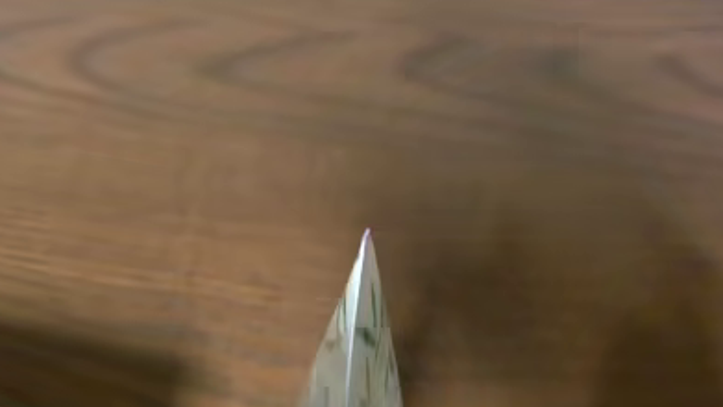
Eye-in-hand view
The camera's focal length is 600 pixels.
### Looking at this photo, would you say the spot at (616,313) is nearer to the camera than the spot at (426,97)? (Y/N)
Y.

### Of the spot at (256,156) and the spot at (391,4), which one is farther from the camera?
The spot at (391,4).

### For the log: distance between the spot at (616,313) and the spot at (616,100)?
~143 millimeters.

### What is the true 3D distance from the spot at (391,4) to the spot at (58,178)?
~261 millimeters.

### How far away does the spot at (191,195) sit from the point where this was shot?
~369 millimeters.

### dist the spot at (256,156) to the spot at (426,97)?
~119 millimeters.

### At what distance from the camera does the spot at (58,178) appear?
~370 millimeters.

